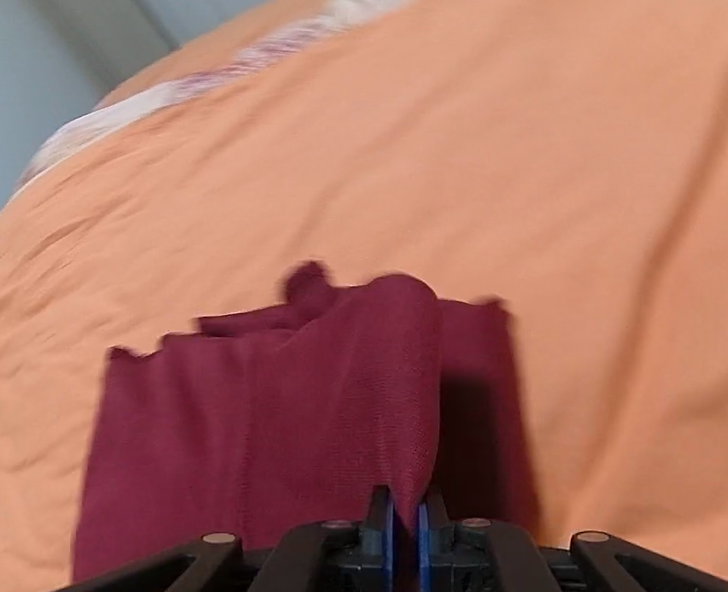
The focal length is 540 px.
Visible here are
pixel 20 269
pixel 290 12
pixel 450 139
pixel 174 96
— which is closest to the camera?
pixel 450 139

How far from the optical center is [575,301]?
0.886 ft

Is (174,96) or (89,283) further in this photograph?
(174,96)

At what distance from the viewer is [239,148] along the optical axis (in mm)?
535

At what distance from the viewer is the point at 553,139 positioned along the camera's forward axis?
34.3 cm

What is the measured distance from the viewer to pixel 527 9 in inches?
17.64

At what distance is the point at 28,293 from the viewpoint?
22.82 inches

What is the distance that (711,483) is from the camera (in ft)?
0.645

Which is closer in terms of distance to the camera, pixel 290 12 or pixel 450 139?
pixel 450 139

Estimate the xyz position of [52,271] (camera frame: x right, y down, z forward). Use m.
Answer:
(-0.373, -0.041, 0.575)

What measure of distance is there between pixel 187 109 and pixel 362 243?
404 millimetres

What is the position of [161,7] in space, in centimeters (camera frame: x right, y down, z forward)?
(-103.2, -149.2, 235.1)

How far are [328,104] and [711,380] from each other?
0.424m

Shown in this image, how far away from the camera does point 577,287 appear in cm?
27.4

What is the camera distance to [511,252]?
312 millimetres

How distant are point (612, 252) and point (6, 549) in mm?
524

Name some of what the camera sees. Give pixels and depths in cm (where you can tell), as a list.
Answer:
- orange bedsheet [689, 227]: 25.1 cm
- maroon garment [280, 417]

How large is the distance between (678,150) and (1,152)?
2.591m
